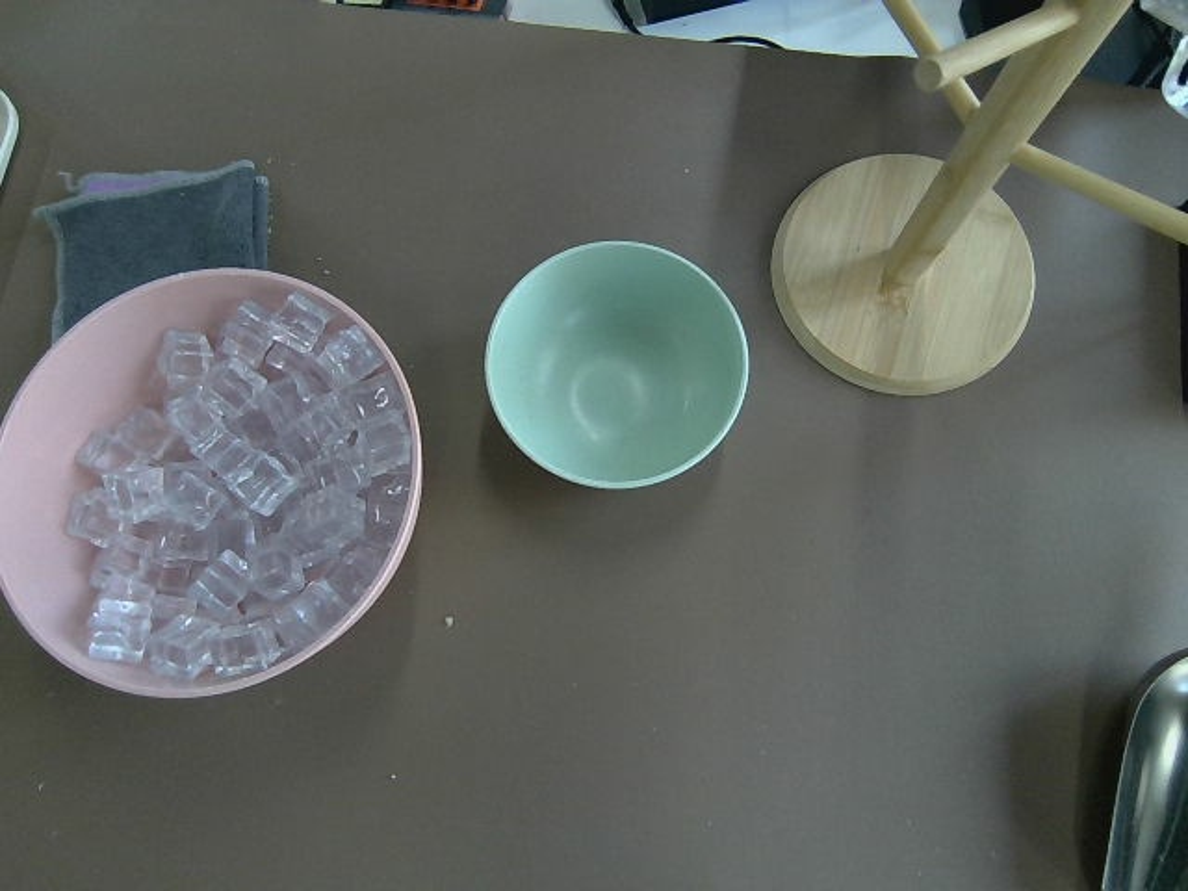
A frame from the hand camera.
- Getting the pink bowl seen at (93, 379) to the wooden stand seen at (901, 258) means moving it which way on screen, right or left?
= right
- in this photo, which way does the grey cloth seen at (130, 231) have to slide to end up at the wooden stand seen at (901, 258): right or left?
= right
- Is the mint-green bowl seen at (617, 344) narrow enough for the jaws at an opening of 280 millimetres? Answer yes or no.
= yes
